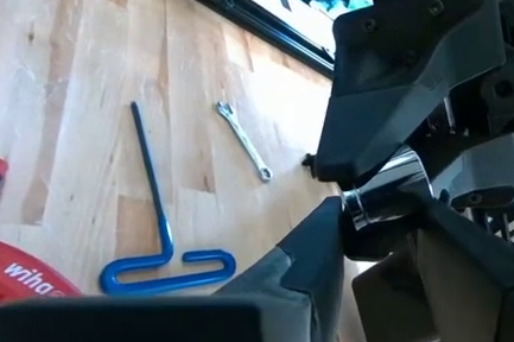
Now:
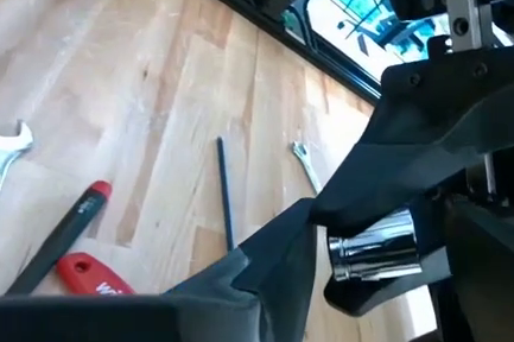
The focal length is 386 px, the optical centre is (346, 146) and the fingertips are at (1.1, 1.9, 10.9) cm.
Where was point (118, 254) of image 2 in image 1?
[26, 233]
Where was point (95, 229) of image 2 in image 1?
out of view
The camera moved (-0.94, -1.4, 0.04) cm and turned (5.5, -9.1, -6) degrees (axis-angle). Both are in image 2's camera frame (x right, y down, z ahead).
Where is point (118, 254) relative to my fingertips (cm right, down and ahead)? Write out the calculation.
Same point in image 1: (26, 233)
Lens distortion: small
Corrected for the turn = (26, 233) rotated by (-5.5, 9.1, 6) degrees = (105, 233)
Disparity in y = 233 - 254 = -21 px
Pixels from centre = 233 - 146 = 87 px
Depth = (focal length * move down - pixels from centre * move ahead) / disparity = (386 * (-1.4) - 87 * 0.04) / (-21) = (-540.4 - 3.48) / (-21) = -543.88 / (-21) = 25.9 cm
Right of the camera ≈ -15.5 cm
Down from the camera ≈ 7.4 cm
Offset = (right, down, depth) - fingertips = (-15.5, 7.4, 25.9) - (1.1, 1.9, 10.9) = (-16.6, 5.5, 15.0) cm
Between the fingers? no
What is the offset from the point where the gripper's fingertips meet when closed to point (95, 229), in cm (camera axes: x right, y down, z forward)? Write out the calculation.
Same point in image 1: out of view, so can't triangulate
Depth by eye ≈ 25.3 cm
Right of the camera ≈ -16.7 cm
Down from the camera ≈ 5.5 cm
Offset = (right, down, depth) - fingertips = (-16.7, 5.5, 25.3) - (1.1, 1.9, 10.9) = (-17.8, 3.6, 14.4) cm
Between the fingers? no
